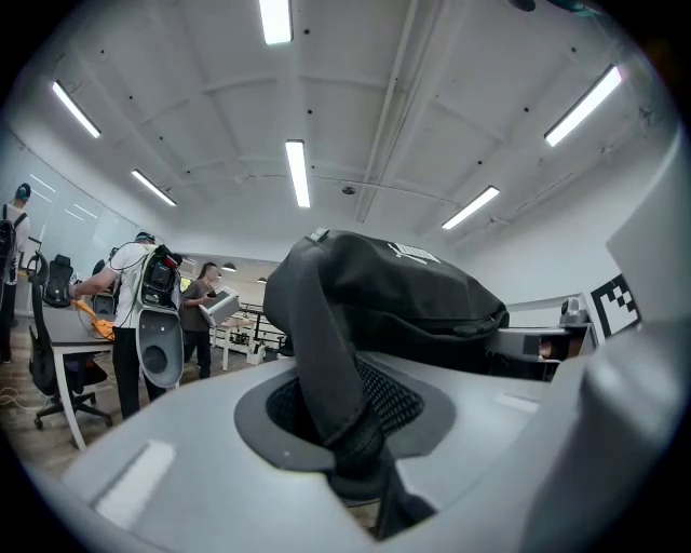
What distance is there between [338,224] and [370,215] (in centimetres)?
80.4

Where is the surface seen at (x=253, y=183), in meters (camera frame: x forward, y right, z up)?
(3.091, -1.970, 2.039)

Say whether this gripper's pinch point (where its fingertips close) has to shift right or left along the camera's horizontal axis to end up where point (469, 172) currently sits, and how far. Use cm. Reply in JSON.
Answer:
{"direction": "right", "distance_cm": 218.2}

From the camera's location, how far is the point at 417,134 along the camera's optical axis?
70.43 inches

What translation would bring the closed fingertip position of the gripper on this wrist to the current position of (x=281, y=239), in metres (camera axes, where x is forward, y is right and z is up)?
(3.534, -1.425, 0.881)

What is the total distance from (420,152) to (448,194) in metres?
1.154

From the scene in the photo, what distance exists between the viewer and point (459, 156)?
1901 mm

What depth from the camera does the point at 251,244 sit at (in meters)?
3.544

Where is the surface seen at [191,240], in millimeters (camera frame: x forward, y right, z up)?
(3406, -4021, 917)

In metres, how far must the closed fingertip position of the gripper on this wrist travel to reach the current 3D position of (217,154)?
4.059

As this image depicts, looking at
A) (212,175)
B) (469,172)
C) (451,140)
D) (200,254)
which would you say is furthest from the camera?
(200,254)

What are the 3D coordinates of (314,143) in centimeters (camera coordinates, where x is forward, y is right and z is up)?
(220.5, -43.7, 213.4)

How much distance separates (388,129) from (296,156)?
4.558 ft

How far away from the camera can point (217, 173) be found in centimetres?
273.1

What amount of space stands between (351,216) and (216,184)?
3430mm

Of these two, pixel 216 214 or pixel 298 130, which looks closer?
pixel 298 130

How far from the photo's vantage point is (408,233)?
13.241ft

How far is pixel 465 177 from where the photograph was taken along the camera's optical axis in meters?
2.229

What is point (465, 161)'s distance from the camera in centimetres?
194.0

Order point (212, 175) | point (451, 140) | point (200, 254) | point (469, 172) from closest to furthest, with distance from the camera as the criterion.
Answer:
point (451, 140)
point (469, 172)
point (212, 175)
point (200, 254)

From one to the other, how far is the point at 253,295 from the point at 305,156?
19.292ft

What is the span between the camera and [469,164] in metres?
1.977

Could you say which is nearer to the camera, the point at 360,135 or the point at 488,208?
the point at 360,135

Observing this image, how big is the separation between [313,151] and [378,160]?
110.3 centimetres

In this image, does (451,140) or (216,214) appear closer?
(451,140)

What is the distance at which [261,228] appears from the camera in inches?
143.50
